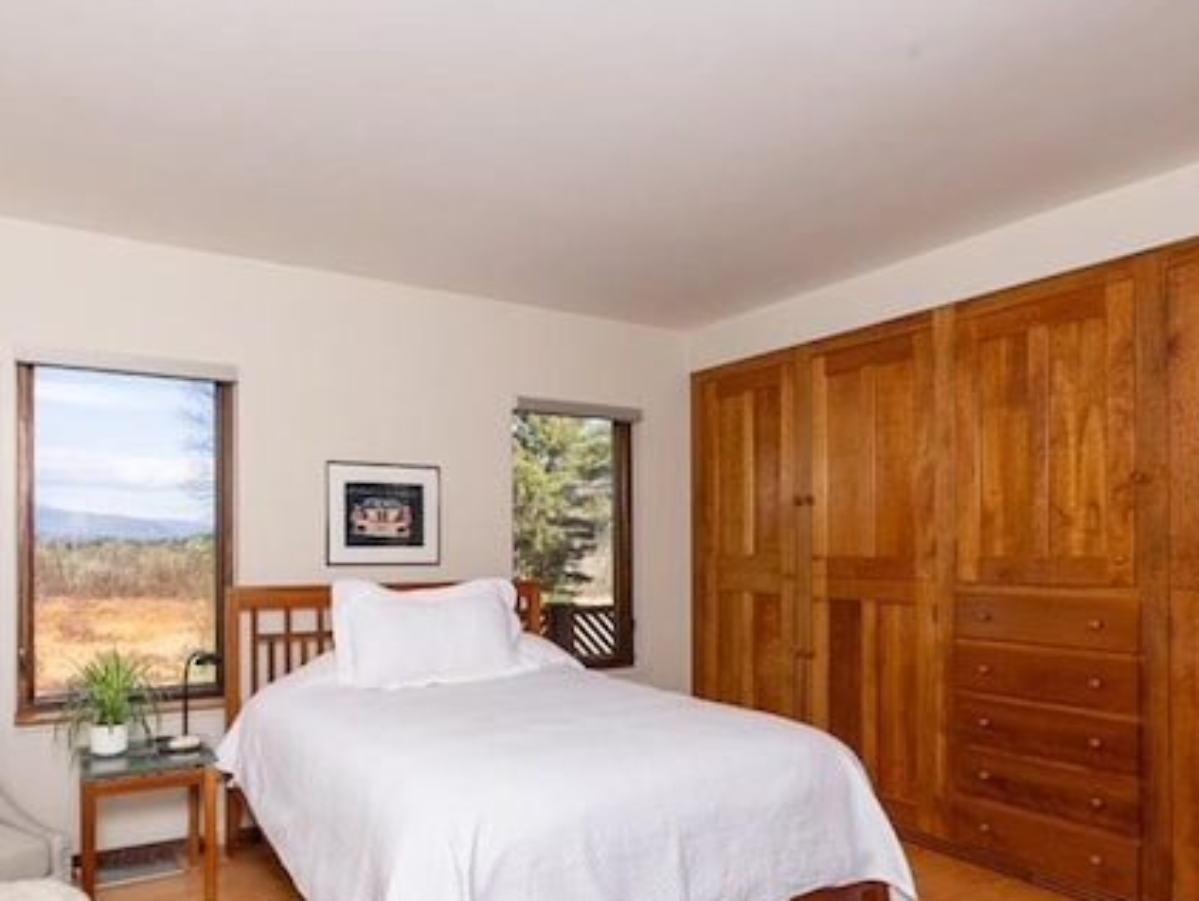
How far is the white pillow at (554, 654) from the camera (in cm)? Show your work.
Opposite edges: (519, 659), (580, 661)
Actual span ≈ 27.2 cm
Span in the image = sqrt((580 - 519)^2 + (661 - 659)^2) = 61 px
Focal length ≈ 840 px
Depth = focal length * actual span / span in the image = 840 * 27.2 / 61 = 374.6 cm
